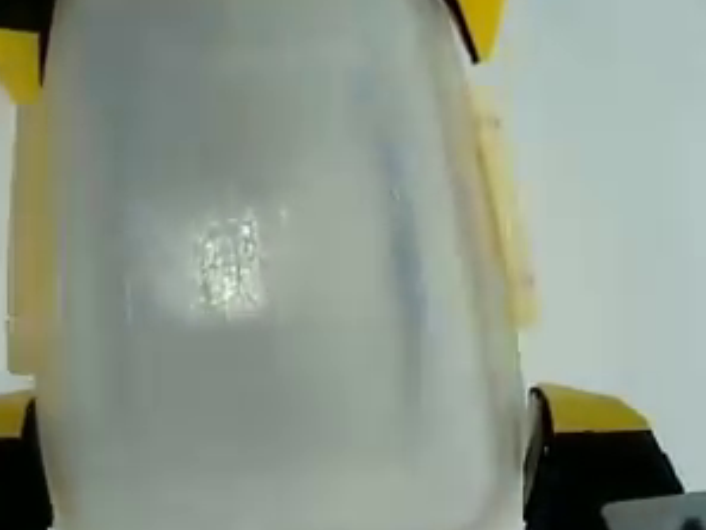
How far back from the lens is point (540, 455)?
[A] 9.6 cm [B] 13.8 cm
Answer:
A
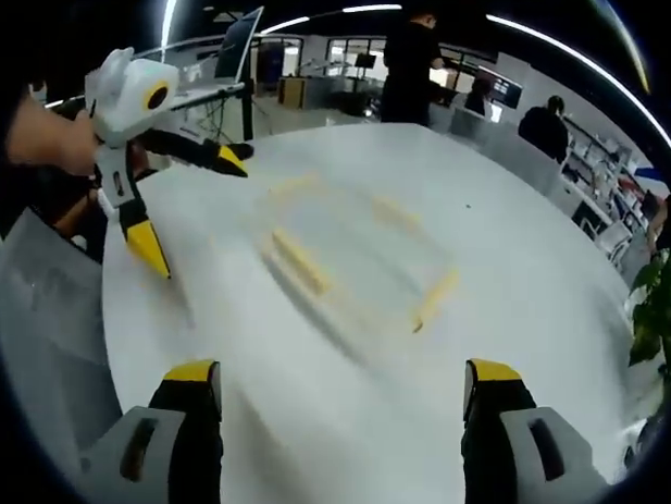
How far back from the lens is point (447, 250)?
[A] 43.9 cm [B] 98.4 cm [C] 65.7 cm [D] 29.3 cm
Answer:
D
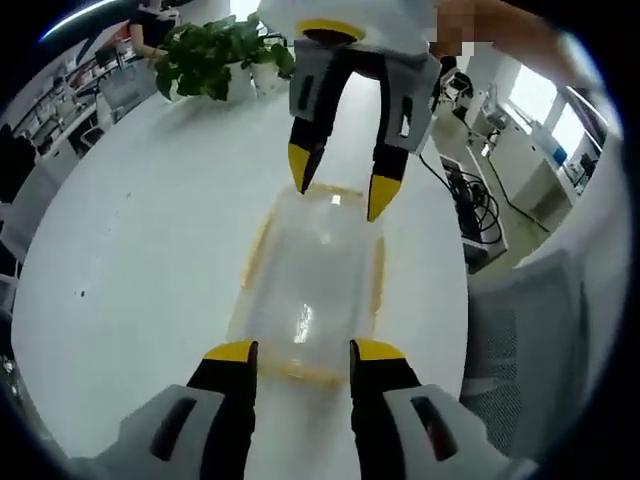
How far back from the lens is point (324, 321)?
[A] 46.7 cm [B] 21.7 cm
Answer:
B
